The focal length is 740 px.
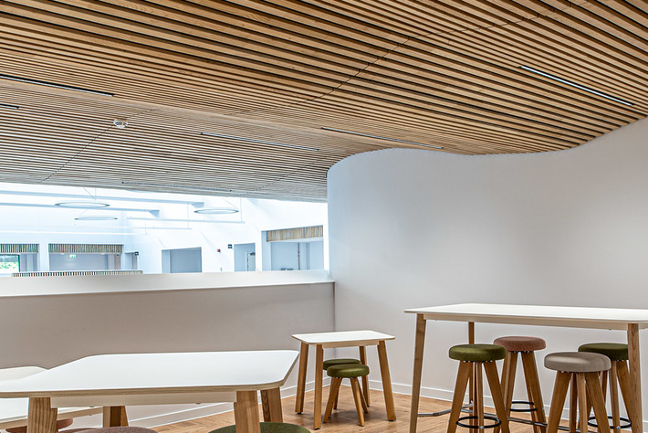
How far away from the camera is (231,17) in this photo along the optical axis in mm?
3287

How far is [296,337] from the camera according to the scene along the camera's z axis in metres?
6.87

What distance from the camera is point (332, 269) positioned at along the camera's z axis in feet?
27.3

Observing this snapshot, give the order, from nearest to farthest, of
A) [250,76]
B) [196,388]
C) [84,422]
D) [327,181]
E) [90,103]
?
[196,388] → [250,76] → [90,103] → [84,422] → [327,181]

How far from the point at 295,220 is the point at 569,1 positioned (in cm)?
867

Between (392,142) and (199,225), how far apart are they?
703cm

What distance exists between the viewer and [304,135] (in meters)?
6.56

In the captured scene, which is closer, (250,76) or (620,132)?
(250,76)

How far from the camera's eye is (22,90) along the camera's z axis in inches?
186

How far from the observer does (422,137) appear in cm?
610

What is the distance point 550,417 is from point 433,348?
306 cm

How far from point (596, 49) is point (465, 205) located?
11.3ft

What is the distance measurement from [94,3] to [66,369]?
4.94 feet

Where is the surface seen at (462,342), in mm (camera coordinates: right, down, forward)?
(1307, 1182, 6835)

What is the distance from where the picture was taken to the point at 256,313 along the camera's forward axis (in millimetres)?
7383

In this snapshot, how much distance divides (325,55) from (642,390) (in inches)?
153

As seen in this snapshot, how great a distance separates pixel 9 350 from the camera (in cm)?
577

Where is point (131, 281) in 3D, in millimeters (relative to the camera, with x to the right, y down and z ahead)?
(-1671, 579, 6591)

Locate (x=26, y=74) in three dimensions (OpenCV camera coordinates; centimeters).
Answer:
(-164, -78, 426)

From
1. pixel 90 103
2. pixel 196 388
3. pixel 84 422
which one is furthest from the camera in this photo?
pixel 84 422

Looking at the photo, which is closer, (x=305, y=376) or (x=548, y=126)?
(x=548, y=126)

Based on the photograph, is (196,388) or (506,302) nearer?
(196,388)

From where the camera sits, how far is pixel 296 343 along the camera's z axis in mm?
7785
